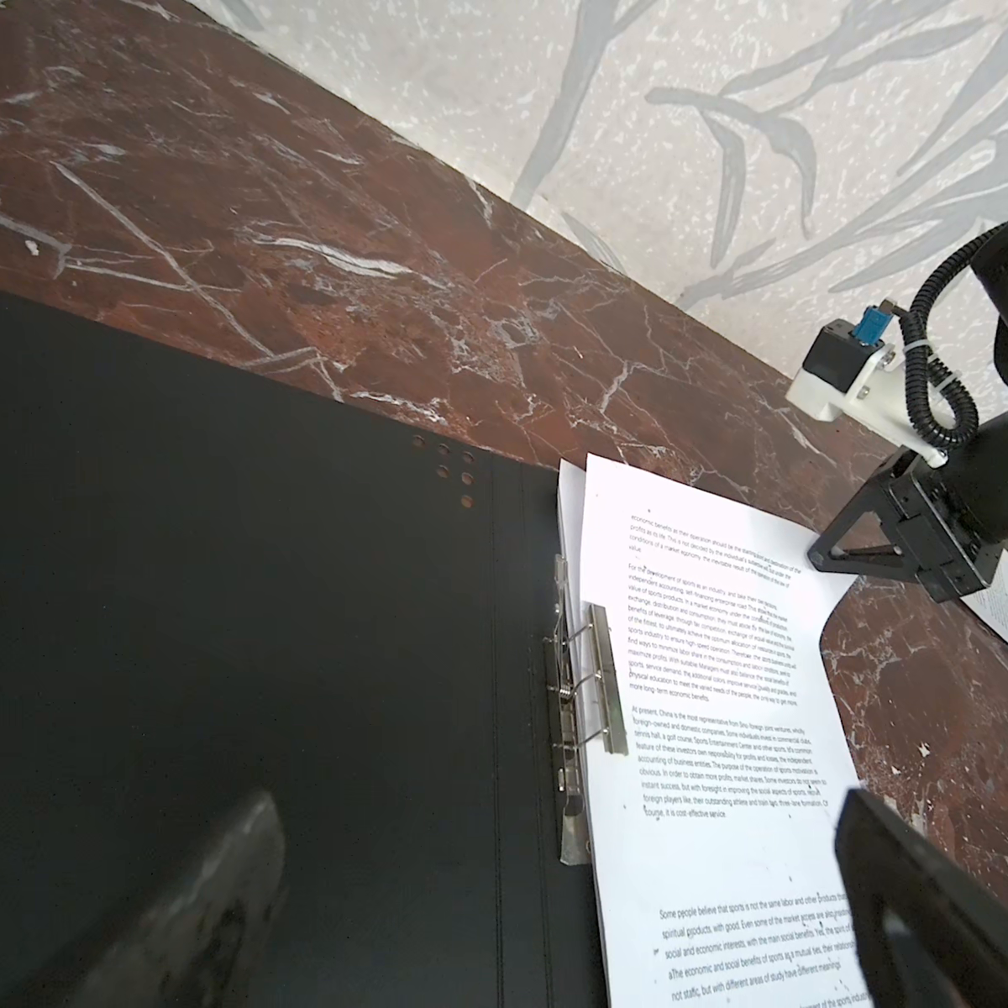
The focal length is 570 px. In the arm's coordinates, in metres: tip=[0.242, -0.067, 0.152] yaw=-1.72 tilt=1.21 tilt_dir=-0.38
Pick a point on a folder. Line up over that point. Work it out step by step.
Folder: pixel (136, 585)
Where the gripper would land: (328, 915)
Offset right in the picture ≈ -0.092 m
Offset up in the picture ≈ 0.092 m
Picture right, in the arm's axes = (cos(yaw), sin(yaw)) = (cos(-1.72), sin(-1.72)) = (-0.149, -0.989)
Picture up, in the arm's axes = (-sin(yaw), cos(yaw)) = (0.989, -0.149)
Move = offset right × picture right + offset up × picture up = -0.092 × (-0.149, -0.989) + 0.092 × (0.989, -0.149) = (0.105, 0.077) m
New position = tip + move = (0.242, -0.067) + (0.105, 0.077) = (0.347, 0.010) m
Distance to move = √(0.105² + 0.077²) = 0.130 m
Already lined up (within 0.02 m)? 0.130 ≥ 0.02, so no
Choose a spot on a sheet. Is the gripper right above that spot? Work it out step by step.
Sheet: pixel (724, 915)
Where the gripper would land: (328, 915)
Offset right in the picture ≈ 0.177 m
Offset up in the picture ≈ 0.005 m
Picture right, in the arm's axes = (cos(yaw), sin(yaw)) = (cos(-1.72), sin(-1.72)) = (-0.149, -0.989)
Picture up, in the arm's axes = (-sin(yaw), cos(yaw)) = (0.989, -0.149)
Move = offset right × picture right + offset up × picture up = 0.177 × (-0.149, -0.989) + 0.005 × (0.989, -0.149) = (-0.021, -0.176) m
New position = tip + move = (0.242, -0.067) + (-0.021, -0.176) = (0.221, -0.243) m
Distance to move = √((-0.021)² + (-0.176)²) = 0.177 m
Lined up (within 0.02 m)? 0.177 ≥ 0.02, so no
